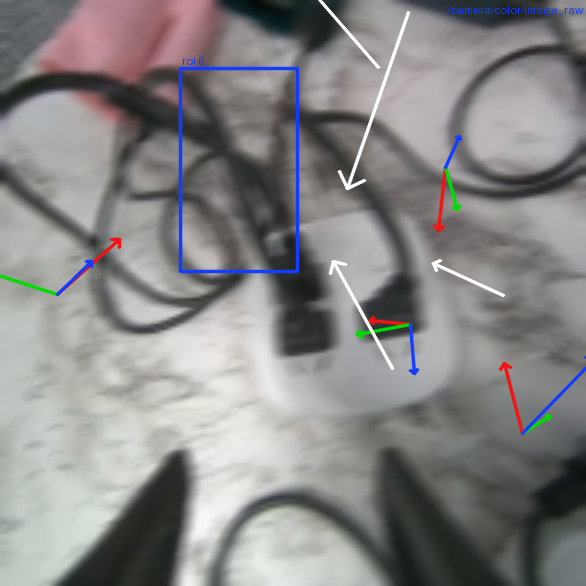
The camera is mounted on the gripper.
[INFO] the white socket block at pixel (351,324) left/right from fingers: Right by 1.2 inches
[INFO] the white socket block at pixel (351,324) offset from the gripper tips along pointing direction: 3.0 inches
